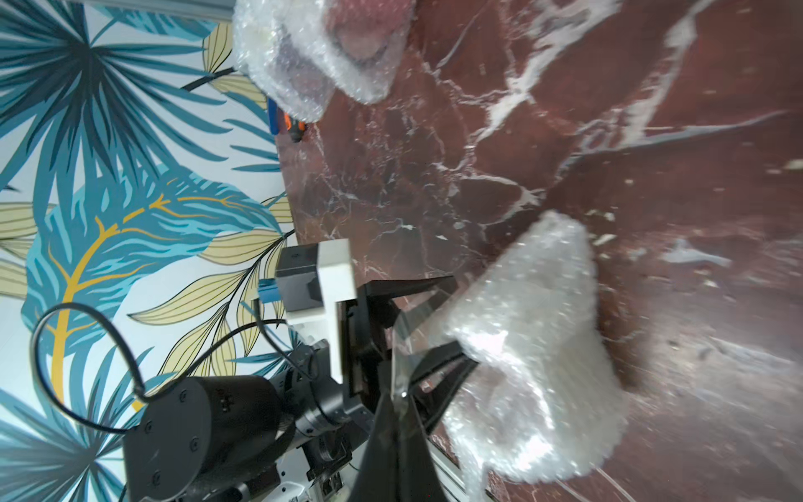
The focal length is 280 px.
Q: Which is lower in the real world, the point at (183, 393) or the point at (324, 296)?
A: the point at (324, 296)
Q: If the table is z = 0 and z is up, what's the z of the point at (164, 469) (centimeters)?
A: 25.1 centimeters
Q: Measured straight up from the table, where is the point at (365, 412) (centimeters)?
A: 14.9 centimeters
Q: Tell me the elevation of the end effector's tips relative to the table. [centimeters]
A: 17.1 centimeters
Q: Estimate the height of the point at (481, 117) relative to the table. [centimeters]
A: 0.0 centimeters
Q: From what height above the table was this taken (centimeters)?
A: 21.2 centimeters
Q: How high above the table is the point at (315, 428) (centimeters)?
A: 16.9 centimeters
